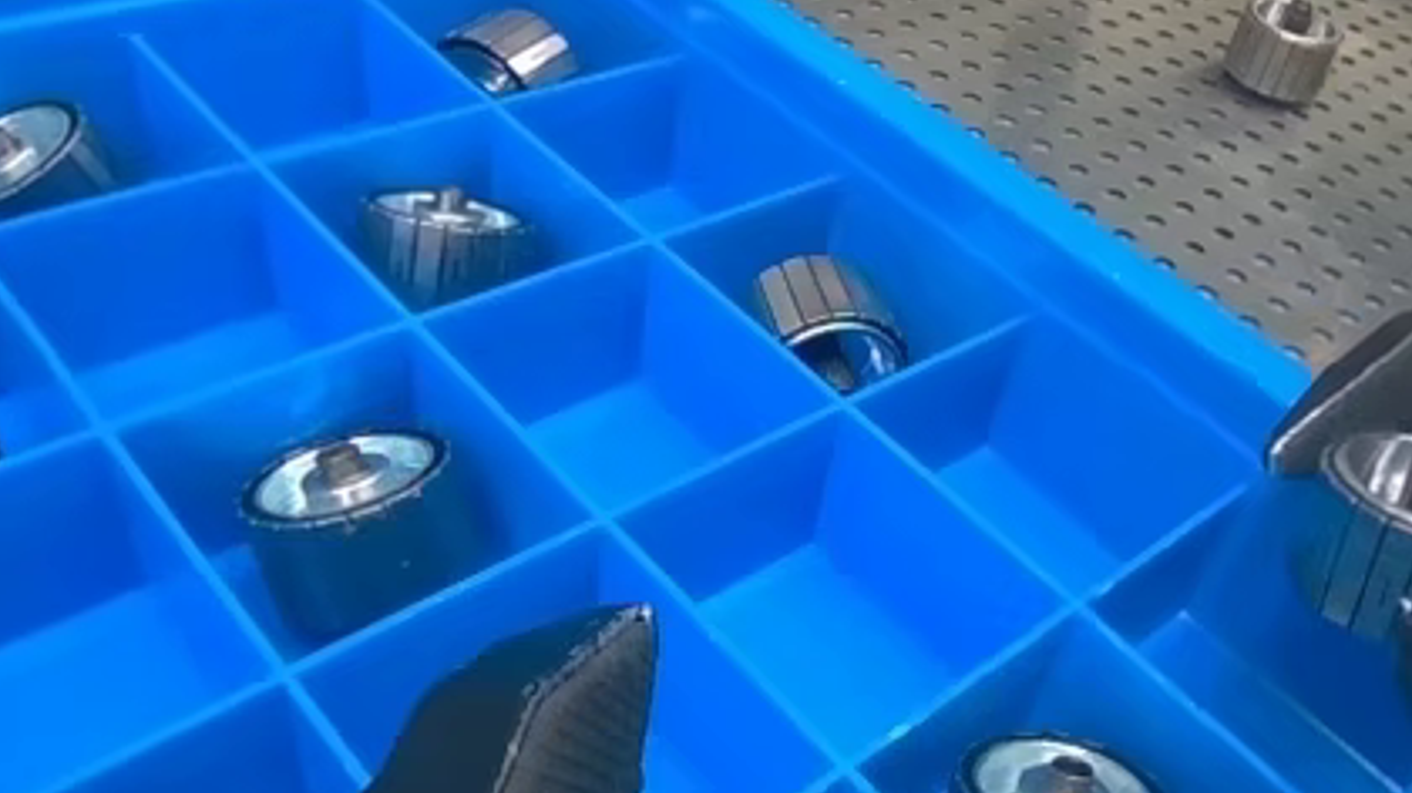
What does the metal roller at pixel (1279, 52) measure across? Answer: 33 millimetres.
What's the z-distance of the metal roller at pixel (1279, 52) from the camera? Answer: 433 millimetres.
